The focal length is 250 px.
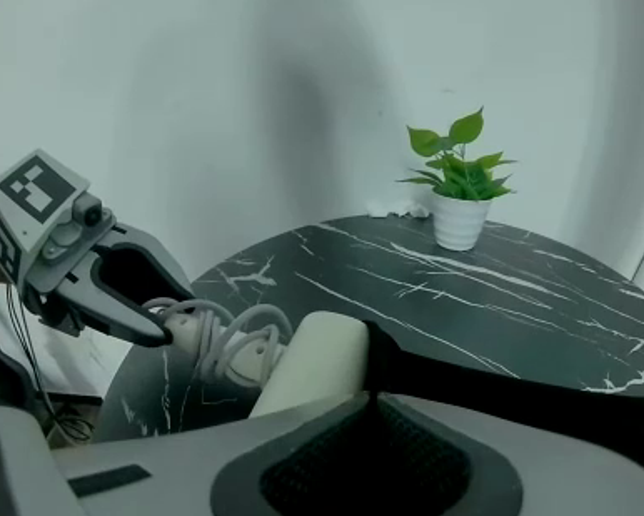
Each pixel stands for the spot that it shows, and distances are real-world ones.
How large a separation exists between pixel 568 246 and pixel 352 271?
460 millimetres

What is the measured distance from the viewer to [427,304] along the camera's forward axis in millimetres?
293

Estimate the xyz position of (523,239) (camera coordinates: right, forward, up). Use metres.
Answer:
(0.406, 0.412, 0.045)

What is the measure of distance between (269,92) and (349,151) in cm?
20.2

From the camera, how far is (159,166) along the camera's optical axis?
514 millimetres

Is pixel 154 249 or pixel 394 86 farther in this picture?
pixel 394 86

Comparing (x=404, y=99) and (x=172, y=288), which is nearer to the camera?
(x=172, y=288)

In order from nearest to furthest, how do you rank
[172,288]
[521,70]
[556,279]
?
1. [172,288]
2. [556,279]
3. [521,70]

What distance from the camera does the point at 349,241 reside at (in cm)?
48.0

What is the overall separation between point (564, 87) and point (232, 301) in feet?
3.007

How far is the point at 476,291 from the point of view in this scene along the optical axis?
300 millimetres

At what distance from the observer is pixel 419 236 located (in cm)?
46.9

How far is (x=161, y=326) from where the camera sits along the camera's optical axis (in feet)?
0.642

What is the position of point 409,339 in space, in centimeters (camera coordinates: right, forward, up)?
(9.2, 24.8, -8.8)

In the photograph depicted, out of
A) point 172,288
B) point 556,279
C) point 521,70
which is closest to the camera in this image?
point 172,288

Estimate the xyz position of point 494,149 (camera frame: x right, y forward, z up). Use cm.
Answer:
(41.7, 51.1, 28.3)

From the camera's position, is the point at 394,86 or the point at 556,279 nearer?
the point at 556,279

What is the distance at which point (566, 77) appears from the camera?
39.4cm

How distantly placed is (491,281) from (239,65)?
594 mm

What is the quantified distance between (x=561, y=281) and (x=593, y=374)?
189 millimetres

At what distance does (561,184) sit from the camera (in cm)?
53.9

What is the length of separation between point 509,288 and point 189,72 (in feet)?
2.256

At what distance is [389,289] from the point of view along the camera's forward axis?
13.04 inches
